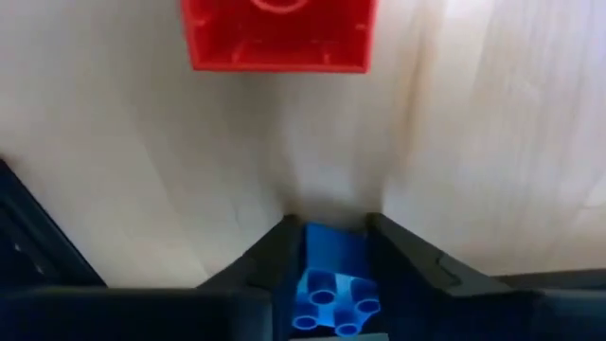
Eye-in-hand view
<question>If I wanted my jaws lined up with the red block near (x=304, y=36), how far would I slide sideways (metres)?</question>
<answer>left: 0.011 m</answer>
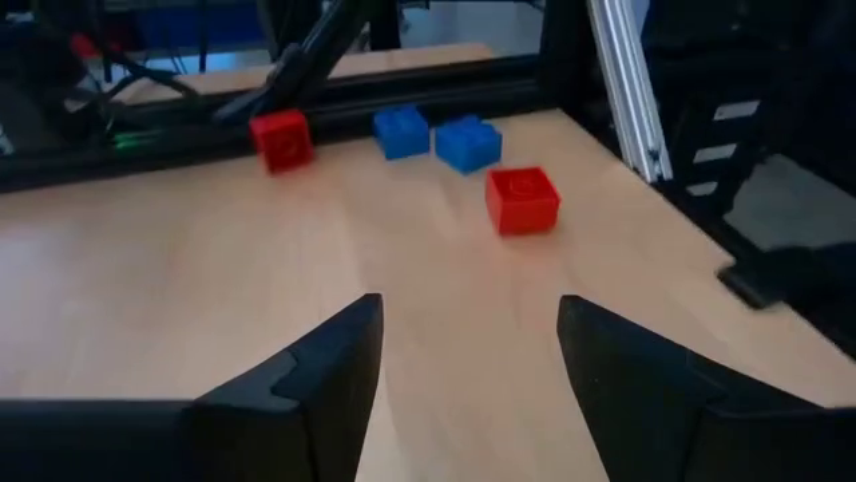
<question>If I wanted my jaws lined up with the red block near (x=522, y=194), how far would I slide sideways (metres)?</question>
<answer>right: 0.037 m</answer>
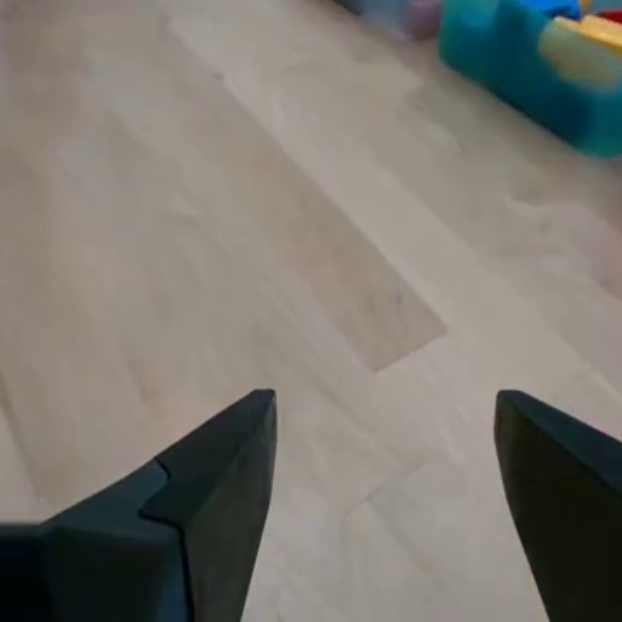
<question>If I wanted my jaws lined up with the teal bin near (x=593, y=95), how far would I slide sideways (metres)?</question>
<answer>right: 0.154 m</answer>
